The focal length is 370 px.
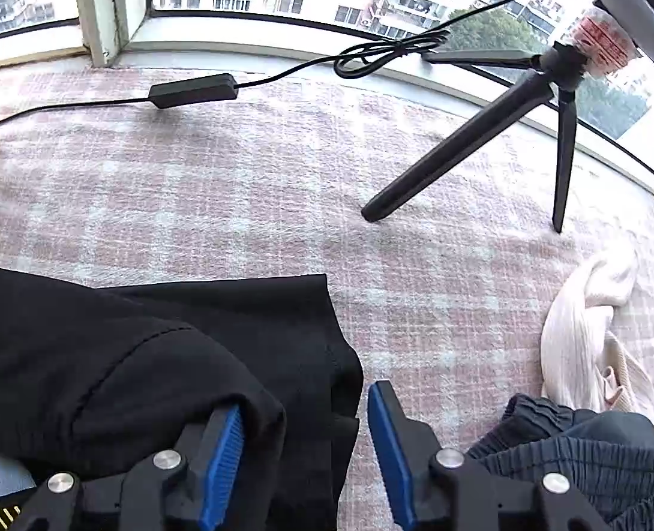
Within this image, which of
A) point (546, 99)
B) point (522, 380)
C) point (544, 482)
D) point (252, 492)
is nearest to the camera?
point (544, 482)

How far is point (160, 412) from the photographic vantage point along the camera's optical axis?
0.357ft

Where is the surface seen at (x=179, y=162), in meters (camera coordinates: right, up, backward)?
(-0.103, 0.074, -0.241)

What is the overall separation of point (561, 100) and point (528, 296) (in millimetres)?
151

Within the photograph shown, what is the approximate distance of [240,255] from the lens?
0.221 metres

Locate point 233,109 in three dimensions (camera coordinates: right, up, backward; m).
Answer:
(-0.074, 0.127, -0.273)

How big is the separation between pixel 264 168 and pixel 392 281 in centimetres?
11.8

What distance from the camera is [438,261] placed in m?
0.252

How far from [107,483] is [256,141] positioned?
246mm

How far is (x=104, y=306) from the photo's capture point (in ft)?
0.532

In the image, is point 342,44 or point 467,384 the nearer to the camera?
point 467,384

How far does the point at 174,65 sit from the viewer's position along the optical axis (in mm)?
285

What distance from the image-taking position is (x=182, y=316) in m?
0.192

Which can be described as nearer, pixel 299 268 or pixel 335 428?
pixel 335 428

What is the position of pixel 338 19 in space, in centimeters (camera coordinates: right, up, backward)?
(1.5, 25.2, -31.7)

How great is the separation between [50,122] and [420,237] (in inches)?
12.60

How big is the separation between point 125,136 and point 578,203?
439 millimetres

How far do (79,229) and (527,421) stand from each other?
11.96 inches

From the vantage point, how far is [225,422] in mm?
98

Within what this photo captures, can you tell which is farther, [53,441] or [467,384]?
[467,384]

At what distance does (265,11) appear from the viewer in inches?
11.91

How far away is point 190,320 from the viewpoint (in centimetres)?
19.2

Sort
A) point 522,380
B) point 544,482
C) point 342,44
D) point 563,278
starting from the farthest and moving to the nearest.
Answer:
point 342,44, point 563,278, point 522,380, point 544,482
